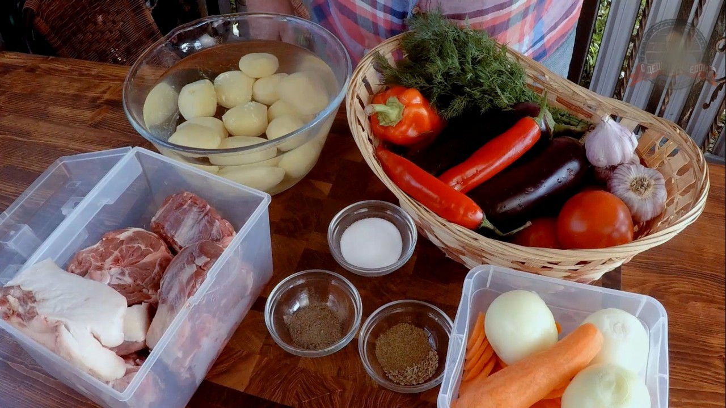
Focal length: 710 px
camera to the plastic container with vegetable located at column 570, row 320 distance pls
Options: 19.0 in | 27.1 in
27.1 in

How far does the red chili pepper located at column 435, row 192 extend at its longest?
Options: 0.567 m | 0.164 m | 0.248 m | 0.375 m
0.164 m

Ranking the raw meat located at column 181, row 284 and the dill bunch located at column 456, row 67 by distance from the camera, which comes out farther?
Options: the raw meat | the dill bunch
the dill bunch

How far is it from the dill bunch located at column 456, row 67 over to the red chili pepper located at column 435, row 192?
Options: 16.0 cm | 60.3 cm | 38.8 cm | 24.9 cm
16.0 cm

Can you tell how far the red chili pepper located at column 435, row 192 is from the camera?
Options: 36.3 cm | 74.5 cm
74.5 cm

